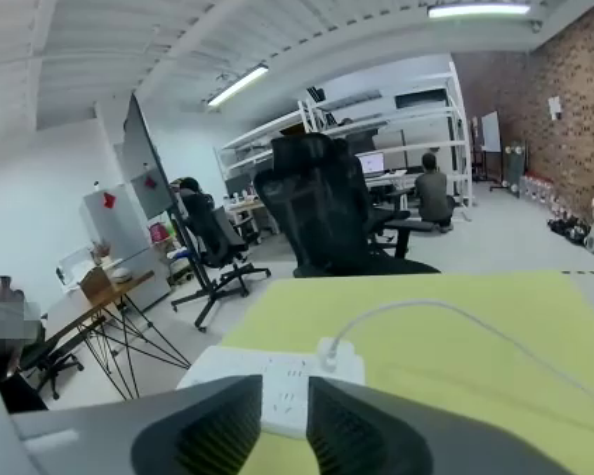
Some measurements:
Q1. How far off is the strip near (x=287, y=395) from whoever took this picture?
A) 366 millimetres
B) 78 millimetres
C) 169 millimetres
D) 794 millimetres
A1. C

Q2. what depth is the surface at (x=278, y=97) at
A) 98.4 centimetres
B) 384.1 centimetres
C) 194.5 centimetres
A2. B

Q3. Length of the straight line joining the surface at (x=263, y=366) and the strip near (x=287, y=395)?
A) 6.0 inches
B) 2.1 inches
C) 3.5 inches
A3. B

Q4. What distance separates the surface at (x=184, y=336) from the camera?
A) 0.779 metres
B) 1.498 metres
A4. B

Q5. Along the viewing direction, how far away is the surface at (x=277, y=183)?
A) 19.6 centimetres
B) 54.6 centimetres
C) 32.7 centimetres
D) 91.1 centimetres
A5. D

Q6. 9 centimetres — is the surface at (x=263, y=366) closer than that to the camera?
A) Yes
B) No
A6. B

